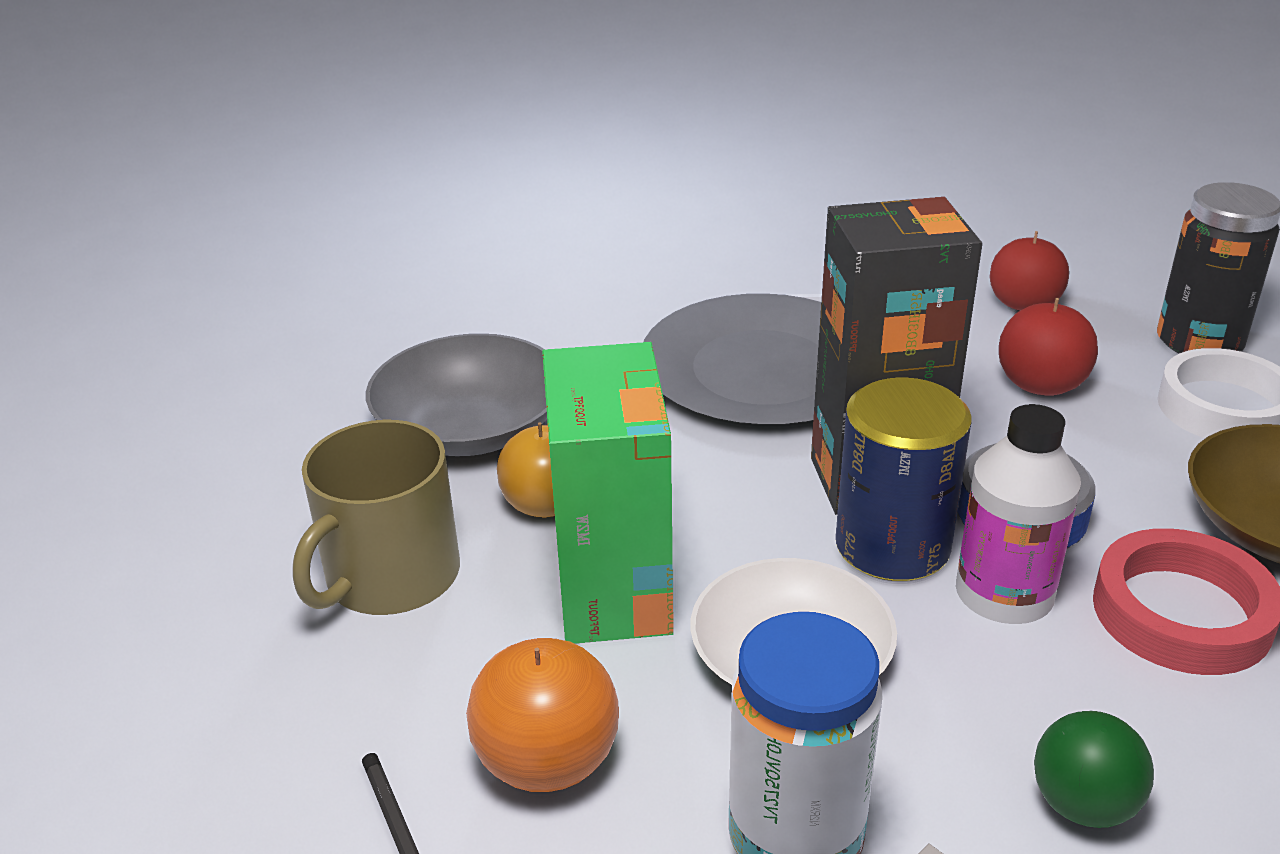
Is the bottle's width under 3 centimeters? Yes or no?
No.

What does the ball measure across? (in centimeters)
5.5

Camera-to-ball range? (in centimeters)
60.5

